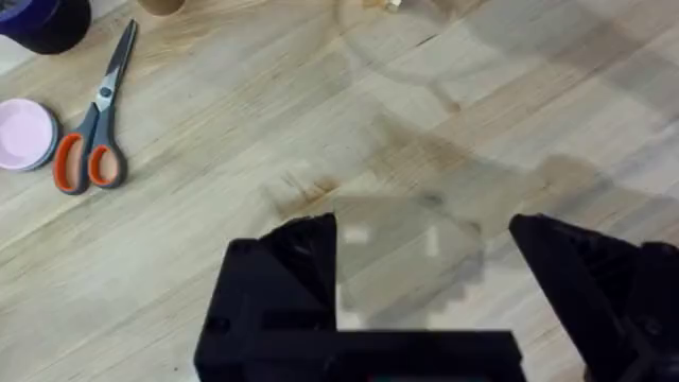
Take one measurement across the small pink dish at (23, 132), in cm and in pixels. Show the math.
Real size ≈ 7.8 cm
Opposite edges: (30, 100), (30, 170)
Apparent size = 170 - 100 = 70 px
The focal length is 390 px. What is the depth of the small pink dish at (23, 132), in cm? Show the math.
Depth = focal length × real size / apparent size = 390 × 7.8 / 70 = 43.5 cm
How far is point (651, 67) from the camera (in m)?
0.433
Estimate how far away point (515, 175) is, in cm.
42.3
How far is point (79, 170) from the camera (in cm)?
42.7
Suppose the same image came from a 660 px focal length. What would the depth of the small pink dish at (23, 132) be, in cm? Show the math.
Depth = focal length × real size / apparent size = 660 × 7.8 / 70 = 73.5 cm
